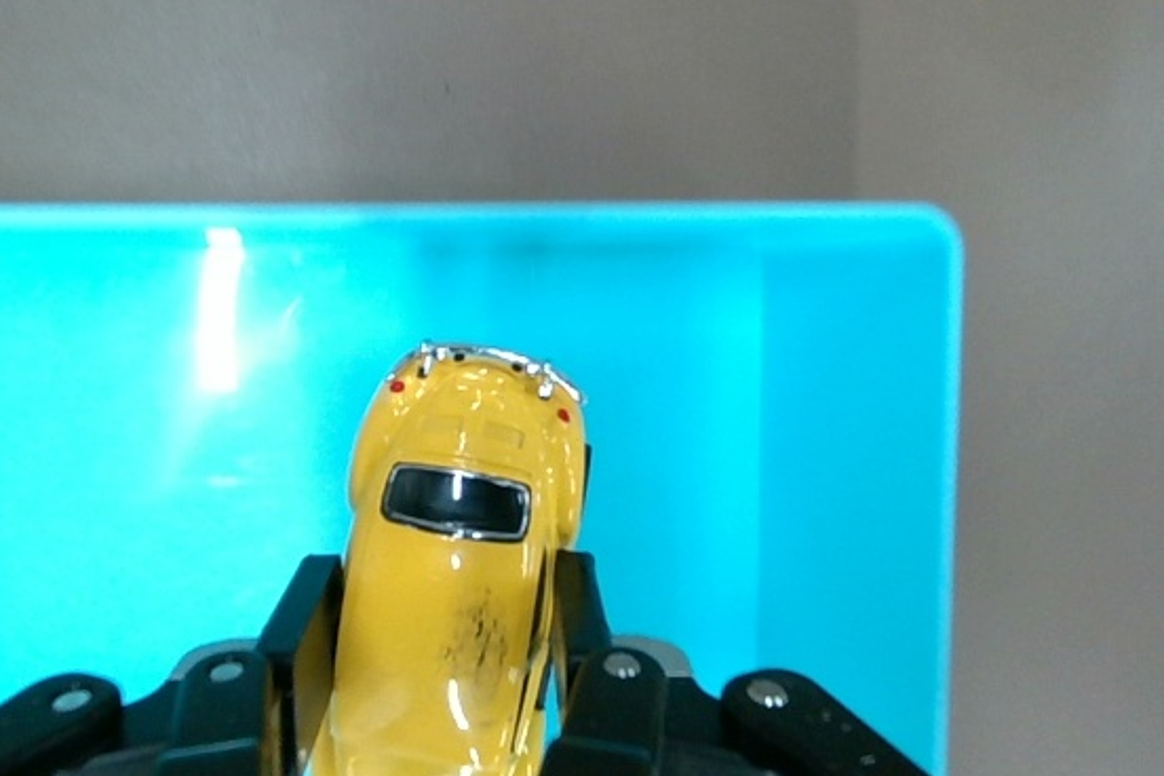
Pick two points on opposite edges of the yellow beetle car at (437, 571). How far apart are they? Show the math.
Physical size ≈ 3.6 cm
Opposite edges: (347, 559), (548, 586)
Apparent size = √((548 − 347)² + (586 − 559)²) = 203 px
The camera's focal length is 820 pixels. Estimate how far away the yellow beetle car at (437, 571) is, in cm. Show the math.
Depth = focal length × physical size ÷ apparent size = 820 × 3.6 ÷ 203 = 14.5 cm
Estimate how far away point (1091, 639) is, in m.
0.358
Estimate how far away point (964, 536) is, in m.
0.345
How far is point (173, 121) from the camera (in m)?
0.284
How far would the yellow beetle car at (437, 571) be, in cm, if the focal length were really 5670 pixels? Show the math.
Depth = focal length × physical size ÷ apparent size = 5670 × 3.6 ÷ 203 = 100.6 cm
